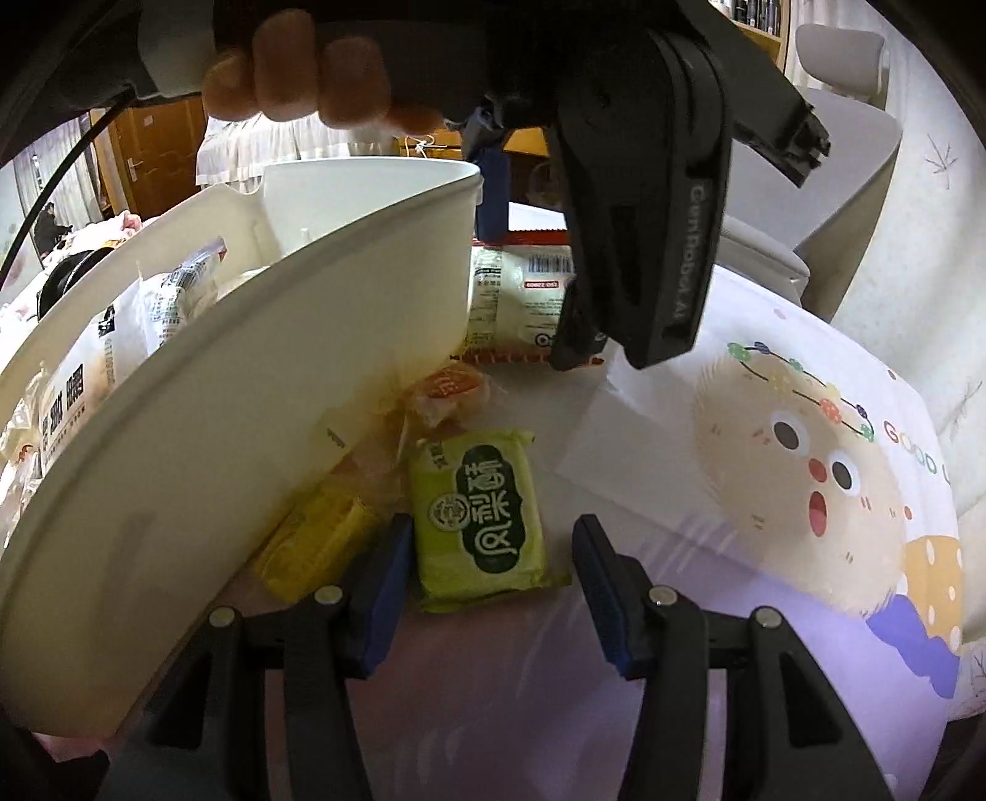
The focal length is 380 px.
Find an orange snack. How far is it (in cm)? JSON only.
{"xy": [450, 387], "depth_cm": 14.3}
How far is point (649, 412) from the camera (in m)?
0.163
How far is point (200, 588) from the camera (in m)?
0.091
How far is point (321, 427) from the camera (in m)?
0.117
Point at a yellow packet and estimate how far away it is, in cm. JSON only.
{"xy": [314, 543], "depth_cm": 10.7}
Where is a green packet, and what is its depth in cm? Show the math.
Pixel: (478, 517)
Endpoints: (415, 525), (538, 510)
Apparent size = √((538 - 415)² + (525 - 510)²) = 124 px
Real size ≈ 3.9 cm
Depth = focal length × real size / apparent size = 380 × 3.9 / 124 = 12.0 cm
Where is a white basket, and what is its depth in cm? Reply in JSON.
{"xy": [185, 468], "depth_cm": 7.3}
